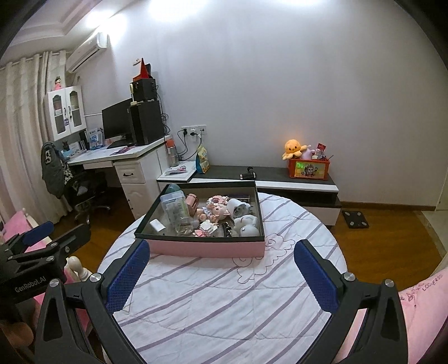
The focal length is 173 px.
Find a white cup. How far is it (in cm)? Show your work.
Position in the image: (238, 209)
Edge pixels: (227, 211), (247, 203)
Span in the image = √((247 - 227)² + (211 - 203)²) = 22 px
Actual span ≈ 5.1 cm
Distance from the camera = focal length · actual span / span in the image = 173 · 5.1 / 22 = 40.1 cm
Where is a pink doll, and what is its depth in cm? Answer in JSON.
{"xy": [215, 211], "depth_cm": 42.5}
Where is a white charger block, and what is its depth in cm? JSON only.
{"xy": [157, 224], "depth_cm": 38.5}
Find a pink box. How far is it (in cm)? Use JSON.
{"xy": [207, 248], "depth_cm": 32.9}
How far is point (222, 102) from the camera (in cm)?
132.5
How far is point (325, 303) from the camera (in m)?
0.06
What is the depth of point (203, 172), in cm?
149.1
